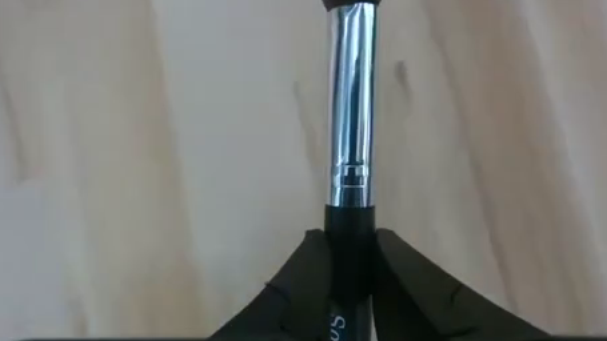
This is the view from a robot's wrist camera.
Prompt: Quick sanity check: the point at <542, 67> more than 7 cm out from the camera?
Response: yes

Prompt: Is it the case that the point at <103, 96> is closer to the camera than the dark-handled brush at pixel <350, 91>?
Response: no

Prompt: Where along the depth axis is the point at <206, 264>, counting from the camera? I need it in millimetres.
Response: 137 mm

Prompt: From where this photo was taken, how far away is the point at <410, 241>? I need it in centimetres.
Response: 13.7 cm

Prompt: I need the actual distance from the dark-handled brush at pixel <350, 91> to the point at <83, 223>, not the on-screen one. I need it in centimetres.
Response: 10.0 cm

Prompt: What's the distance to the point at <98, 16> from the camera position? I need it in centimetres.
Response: 15.0 cm

